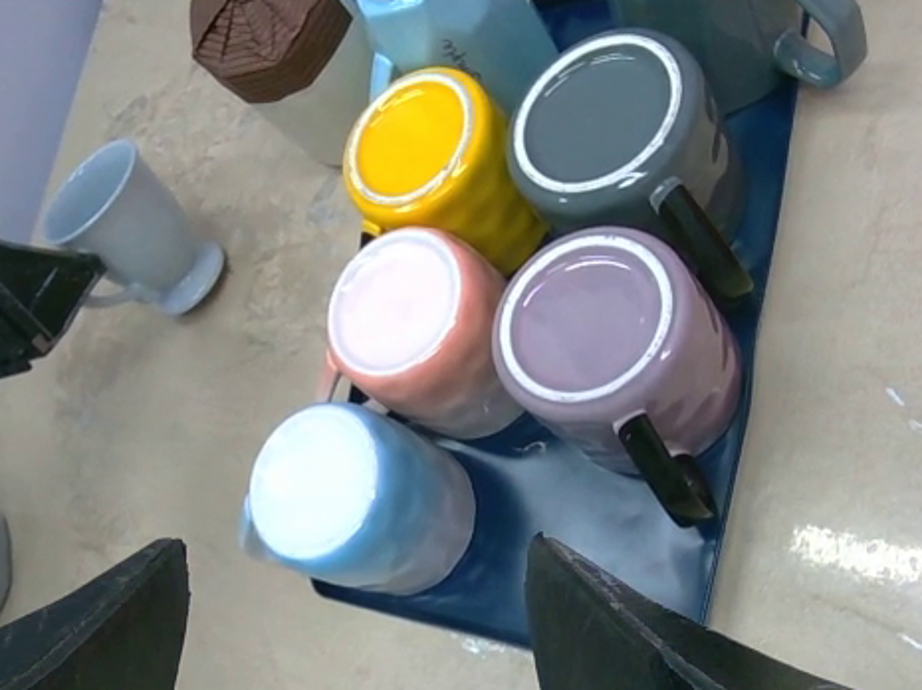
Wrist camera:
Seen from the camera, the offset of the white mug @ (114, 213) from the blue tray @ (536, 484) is 0.24m to the left, 0.16m up and 0.08m forward.
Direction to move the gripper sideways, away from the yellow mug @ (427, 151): left.
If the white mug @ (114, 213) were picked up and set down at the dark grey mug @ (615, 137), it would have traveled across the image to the right.
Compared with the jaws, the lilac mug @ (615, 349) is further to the right in the image.
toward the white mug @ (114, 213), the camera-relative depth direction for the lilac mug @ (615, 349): farther
